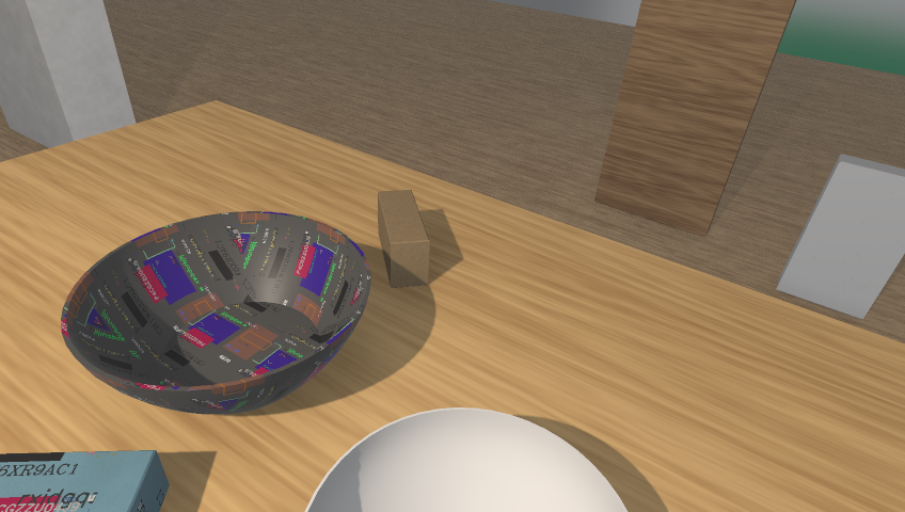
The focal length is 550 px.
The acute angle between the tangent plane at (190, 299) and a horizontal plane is 52°.
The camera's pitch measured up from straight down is 56°.
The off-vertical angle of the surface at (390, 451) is 23°.
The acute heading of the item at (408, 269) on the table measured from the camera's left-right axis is 77°.
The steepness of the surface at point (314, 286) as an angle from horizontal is 54°.
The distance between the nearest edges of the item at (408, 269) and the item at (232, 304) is 0.036 m.
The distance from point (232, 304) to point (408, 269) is 0.125 m.
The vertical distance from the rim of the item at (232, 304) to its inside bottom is 0.054 m.
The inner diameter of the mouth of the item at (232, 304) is 0.158 m.
